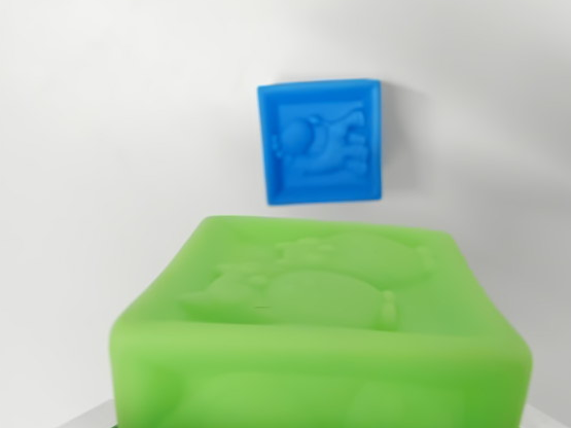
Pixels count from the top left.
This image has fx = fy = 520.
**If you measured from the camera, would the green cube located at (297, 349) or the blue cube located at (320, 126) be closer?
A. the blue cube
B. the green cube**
B

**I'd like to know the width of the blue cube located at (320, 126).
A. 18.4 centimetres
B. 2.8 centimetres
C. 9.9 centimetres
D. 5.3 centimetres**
D

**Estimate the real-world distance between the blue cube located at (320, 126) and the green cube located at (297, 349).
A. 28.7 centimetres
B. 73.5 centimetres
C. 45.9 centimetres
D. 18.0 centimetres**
D

